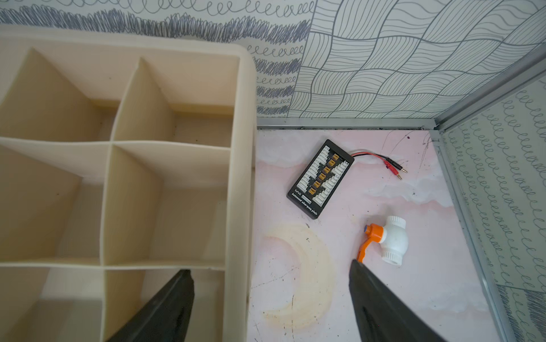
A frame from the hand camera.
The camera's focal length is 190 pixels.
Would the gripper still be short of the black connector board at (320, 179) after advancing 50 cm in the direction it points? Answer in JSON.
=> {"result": false}
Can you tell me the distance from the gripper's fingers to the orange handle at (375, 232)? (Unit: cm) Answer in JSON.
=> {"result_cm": 30.9}
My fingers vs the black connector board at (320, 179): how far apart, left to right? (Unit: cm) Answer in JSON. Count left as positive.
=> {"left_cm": -9.4}
